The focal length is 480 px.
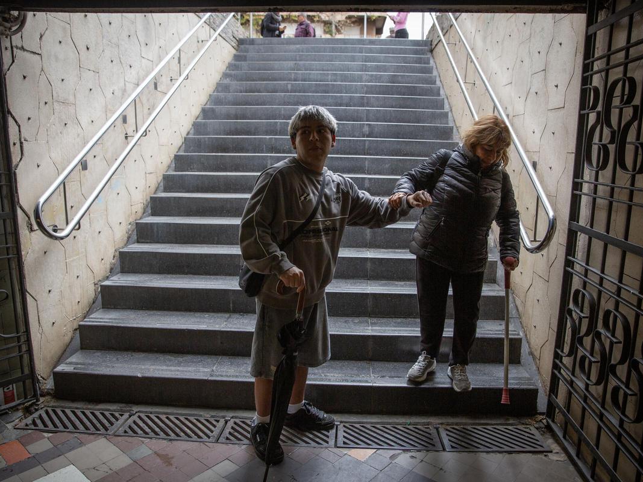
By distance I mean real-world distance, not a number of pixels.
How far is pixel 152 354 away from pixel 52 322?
0.60 m

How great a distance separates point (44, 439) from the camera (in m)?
2.37

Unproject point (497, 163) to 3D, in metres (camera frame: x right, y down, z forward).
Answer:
(0.84, -0.37, 2.30)

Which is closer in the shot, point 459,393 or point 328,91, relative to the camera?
point 459,393

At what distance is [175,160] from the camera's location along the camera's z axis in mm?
4432

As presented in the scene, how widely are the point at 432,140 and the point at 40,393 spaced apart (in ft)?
11.8

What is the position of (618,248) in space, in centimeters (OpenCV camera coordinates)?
(122, 3, 197)

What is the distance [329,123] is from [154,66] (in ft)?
9.01

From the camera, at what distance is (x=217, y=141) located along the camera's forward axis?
15.1 feet

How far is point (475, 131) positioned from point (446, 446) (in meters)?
1.51

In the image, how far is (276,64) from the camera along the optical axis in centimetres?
596

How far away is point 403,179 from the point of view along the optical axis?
7.67 ft

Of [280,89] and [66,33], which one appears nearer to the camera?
[66,33]

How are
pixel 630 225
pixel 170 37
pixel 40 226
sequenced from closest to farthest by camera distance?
pixel 630 225 < pixel 40 226 < pixel 170 37

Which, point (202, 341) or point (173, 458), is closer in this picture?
point (173, 458)

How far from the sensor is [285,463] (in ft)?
7.25

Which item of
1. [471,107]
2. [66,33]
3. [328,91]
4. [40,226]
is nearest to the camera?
[40,226]

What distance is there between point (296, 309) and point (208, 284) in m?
1.38

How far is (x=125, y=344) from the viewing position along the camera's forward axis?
2.96 m

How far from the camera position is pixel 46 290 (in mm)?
2805

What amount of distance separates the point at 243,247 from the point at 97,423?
1.39 meters

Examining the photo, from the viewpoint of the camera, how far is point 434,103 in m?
5.10

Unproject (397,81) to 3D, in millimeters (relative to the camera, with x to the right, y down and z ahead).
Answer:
(872, -1835, 5520)
